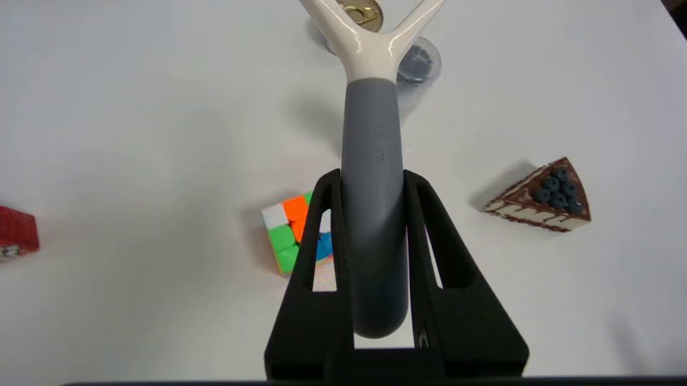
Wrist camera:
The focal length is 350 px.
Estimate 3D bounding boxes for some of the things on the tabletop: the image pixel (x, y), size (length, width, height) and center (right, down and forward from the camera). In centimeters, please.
- chocolate cake slice: [553, 198], [8.8, 6.2, 5.4], [19.6, 0.0, 35.4] cm

